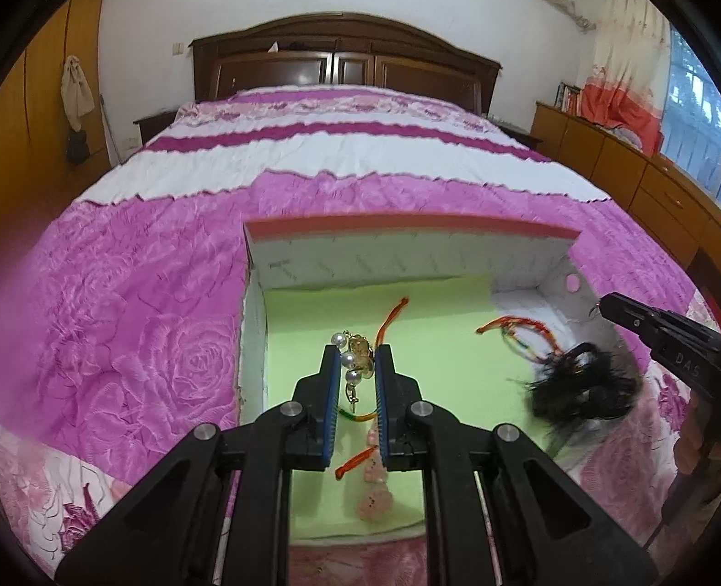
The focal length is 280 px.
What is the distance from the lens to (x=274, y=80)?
3.997 ft

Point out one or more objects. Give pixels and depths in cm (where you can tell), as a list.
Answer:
- black tassel (584, 387): 13.1 cm
- white box (406, 250): 18.6 cm
- red cord (390, 318)
- bed (131, 292): 17.8 cm

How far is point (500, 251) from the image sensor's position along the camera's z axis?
20.1cm

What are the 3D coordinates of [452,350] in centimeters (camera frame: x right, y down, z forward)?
(6.8, 4.3, 19.7)

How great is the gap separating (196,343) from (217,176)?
1.156ft

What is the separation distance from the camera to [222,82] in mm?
1152

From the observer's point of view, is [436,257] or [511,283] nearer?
[436,257]

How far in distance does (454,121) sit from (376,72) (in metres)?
0.682

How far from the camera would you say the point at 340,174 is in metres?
0.401

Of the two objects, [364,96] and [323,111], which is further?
[364,96]

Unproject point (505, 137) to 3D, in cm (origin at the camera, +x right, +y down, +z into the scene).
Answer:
(66.4, -70.1, 101.1)

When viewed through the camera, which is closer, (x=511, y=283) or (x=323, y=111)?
(x=511, y=283)

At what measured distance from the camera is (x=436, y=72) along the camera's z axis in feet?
4.320

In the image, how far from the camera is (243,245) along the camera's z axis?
25.0cm

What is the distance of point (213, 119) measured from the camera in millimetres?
795

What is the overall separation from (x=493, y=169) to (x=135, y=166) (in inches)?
32.70

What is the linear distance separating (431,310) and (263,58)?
1.761 meters

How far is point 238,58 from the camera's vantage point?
1098 millimetres
